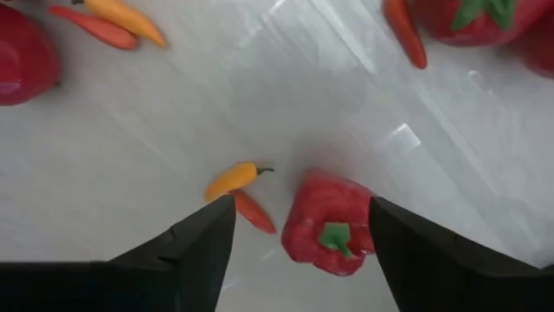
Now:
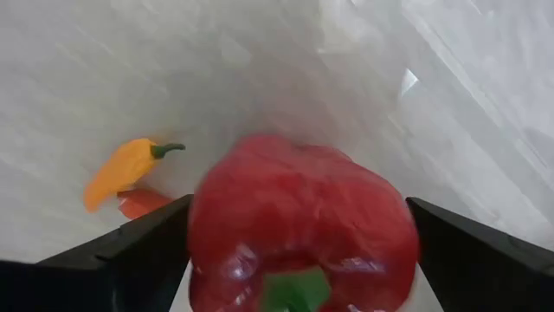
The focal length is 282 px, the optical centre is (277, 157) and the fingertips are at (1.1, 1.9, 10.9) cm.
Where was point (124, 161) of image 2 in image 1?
[239, 174]
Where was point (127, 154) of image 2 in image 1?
[242, 170]
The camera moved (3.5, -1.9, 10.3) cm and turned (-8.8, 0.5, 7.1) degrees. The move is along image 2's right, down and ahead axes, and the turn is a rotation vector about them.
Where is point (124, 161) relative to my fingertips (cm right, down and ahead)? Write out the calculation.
In image 1: (239, 174)
Lens distortion: small
With the camera's turn undone = (239, 174) rotated by (8.8, -0.5, -7.1) degrees = (236, 135)
Shift in x = 236 - 124 = 112 px
Pixels from centre = 236 - 277 = -41 px
Depth = (focal length * move right - pixels from centre * move ahead) / shift = (282 * 3.5 - (-41) * 10.3) / 112 = (987 - (-422.3)) / 112 = 1409.3 / 112 = 12.6 cm
Right of the camera = (x - centre x) * depth / focal length = (124 - 277) * 12.6 / 282 = -6.8 cm
Down from the camera = (y - centre y) * depth / focal length = (161 - 157) * 12.6 / 282 = 0.2 cm
From the fingertips = (right, down, depth) - fingertips = (-6.8, 0.2, 12.6) - (1.1, 1.9, 10.9) = (-7.9, -1.7, 1.7) cm
Between the fingers? no
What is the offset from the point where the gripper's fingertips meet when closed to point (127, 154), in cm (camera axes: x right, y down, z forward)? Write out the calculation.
In image 1: (242, 170)
Lens distortion: small
With the camera's turn undone = (242, 170) rotated by (8.8, -0.5, -7.1) degrees = (239, 131)
Shift in x = 239 - 127 = 112 px
Pixels from centre = 239 - 277 = -38 px
Depth = (focal length * move right - pixels from centre * move ahead) / shift = (282 * 3.5 - (-38) * 10.3) / 112 = (987 - (-391.4)) / 112 = 1378.4 / 112 = 12.3 cm
Right of the camera = (x - centre x) * depth / focal length = (127 - 277) * 12.3 / 282 = -6.5 cm
Down from the camera = (y - centre y) * depth / focal length = (154 - 157) * 12.3 / 282 = -0.1 cm
From the fingertips = (right, down, depth) - fingertips = (-6.5, -0.1, 12.3) - (1.1, 1.9, 10.9) = (-7.6, -2.0, 1.4) cm
Between the fingers? no
